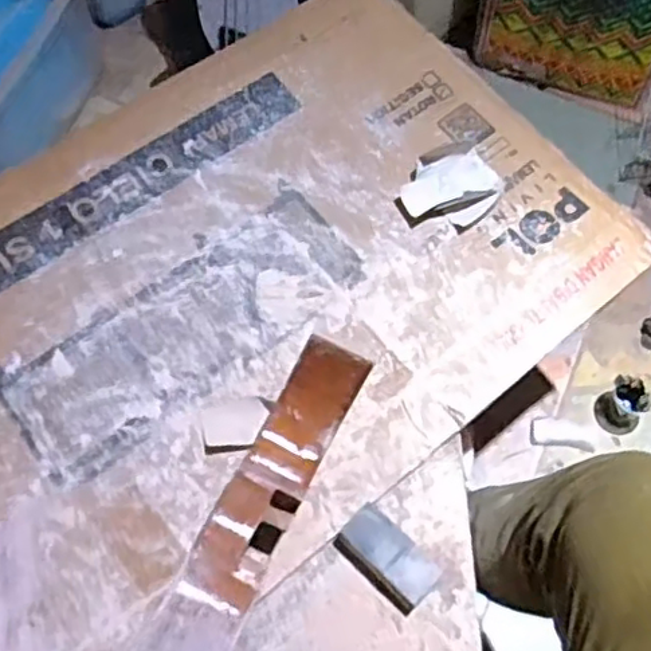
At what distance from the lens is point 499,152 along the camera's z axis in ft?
2.815

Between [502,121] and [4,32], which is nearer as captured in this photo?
[502,121]

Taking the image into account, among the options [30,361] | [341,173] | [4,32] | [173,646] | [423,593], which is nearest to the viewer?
[173,646]

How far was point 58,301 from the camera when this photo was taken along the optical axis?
0.809m

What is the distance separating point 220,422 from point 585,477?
35.4cm

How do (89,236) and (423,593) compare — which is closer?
(423,593)

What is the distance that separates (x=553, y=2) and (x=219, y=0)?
0.551 m

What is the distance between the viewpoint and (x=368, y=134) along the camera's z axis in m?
0.881

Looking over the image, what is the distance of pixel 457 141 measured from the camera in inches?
33.52

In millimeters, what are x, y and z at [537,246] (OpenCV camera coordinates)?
(228, -85, 818)

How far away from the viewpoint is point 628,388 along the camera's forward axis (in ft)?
3.762

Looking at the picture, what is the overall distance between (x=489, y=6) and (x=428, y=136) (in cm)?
59.9

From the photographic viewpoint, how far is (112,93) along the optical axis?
5.025ft

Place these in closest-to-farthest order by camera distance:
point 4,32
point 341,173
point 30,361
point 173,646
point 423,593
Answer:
point 173,646, point 423,593, point 30,361, point 341,173, point 4,32

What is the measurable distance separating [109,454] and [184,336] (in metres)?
0.131

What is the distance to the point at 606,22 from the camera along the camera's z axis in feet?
4.113

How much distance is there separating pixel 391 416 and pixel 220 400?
164 millimetres

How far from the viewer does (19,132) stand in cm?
136.4

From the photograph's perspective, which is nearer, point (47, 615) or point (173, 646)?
point (173, 646)

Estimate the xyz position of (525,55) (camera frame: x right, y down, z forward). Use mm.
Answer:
(372, -502, 1398)

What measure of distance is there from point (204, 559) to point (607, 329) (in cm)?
99.8

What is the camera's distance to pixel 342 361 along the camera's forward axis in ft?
1.605

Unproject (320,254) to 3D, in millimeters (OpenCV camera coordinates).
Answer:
(-5, -75, 820)
